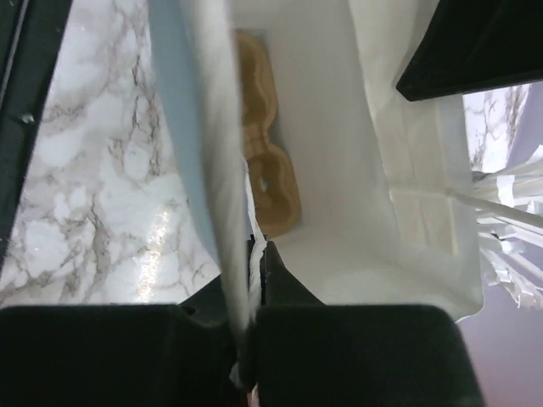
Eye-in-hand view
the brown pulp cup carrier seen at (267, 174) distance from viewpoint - 32.1 cm
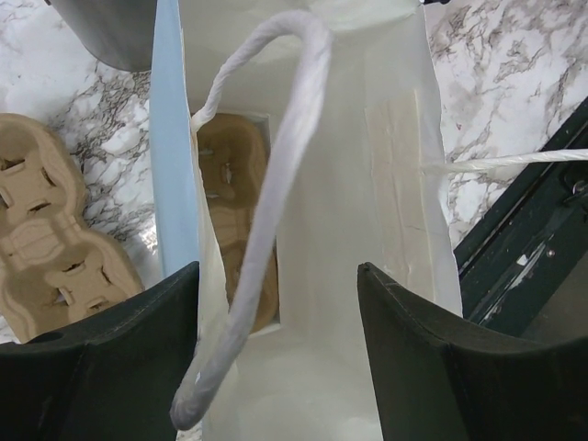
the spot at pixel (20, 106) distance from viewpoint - 34.8 cm
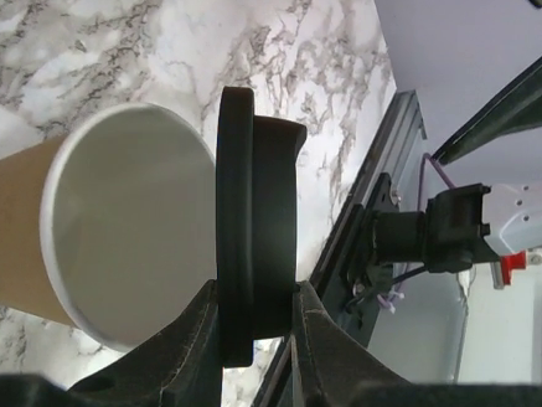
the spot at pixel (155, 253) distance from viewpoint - 22.0 cm
